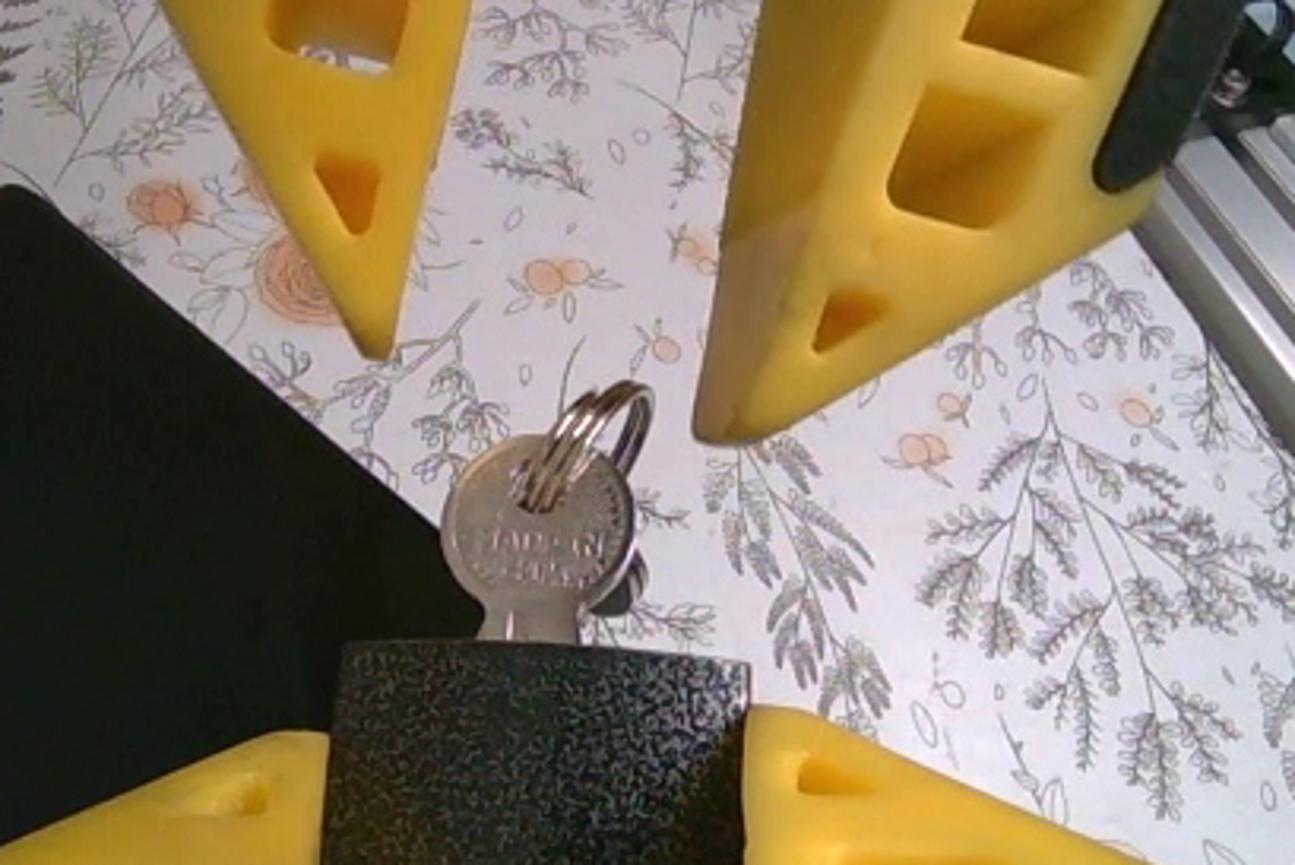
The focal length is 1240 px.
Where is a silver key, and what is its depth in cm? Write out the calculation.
Pixel: (536, 571)
Opposite edges: (441, 540), (631, 540)
Span in pixels = 631 - 441 = 190 px
Actual span ≈ 1.6 cm
Distance = focal length × actual span / span in pixels = 1240 × 1.6 / 190 = 10.4 cm
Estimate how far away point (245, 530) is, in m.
0.116
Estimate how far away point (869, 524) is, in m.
0.325
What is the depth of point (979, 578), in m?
0.318
